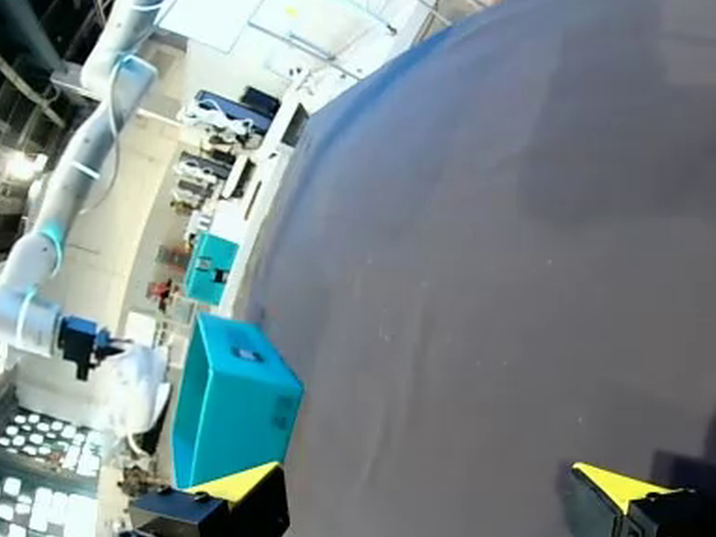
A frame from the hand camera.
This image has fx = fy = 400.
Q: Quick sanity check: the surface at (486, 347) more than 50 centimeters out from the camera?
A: no
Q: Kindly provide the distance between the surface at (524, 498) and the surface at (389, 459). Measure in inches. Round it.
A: 6 inches
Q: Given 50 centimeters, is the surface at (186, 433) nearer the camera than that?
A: no
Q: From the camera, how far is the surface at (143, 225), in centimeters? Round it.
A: 685 centimeters
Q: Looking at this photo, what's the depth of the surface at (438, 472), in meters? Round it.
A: 0.29 meters
